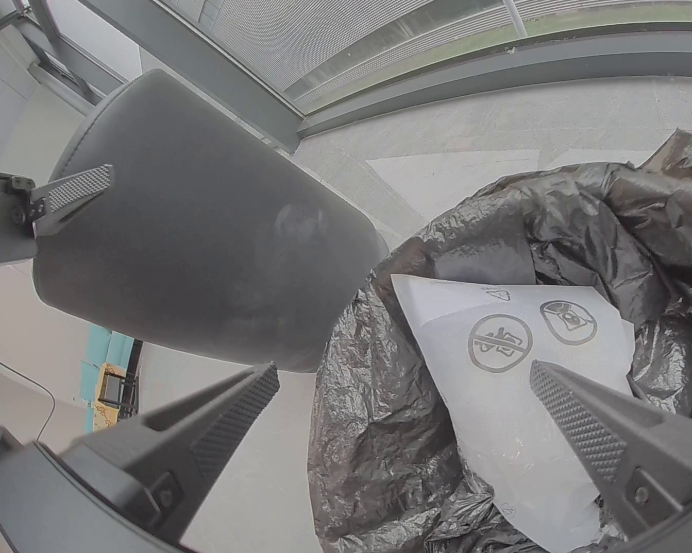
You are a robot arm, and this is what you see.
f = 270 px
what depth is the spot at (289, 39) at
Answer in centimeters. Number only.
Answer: 58.3
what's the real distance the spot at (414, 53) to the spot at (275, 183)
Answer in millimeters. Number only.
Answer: 501
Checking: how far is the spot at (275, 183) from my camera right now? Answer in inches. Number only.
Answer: 11.6
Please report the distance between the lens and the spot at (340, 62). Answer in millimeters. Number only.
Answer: 603
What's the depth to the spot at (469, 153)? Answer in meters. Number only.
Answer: 0.394
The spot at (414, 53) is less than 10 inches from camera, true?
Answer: No.
